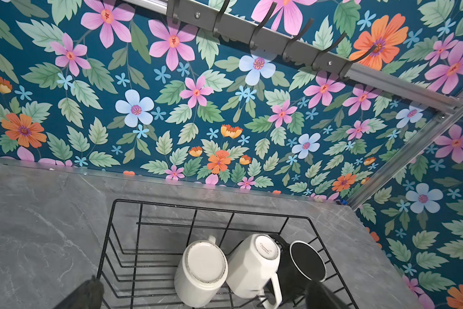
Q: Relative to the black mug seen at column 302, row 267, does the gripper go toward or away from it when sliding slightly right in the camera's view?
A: toward
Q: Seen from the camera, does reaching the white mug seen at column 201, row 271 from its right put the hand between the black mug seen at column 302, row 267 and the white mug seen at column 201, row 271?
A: yes
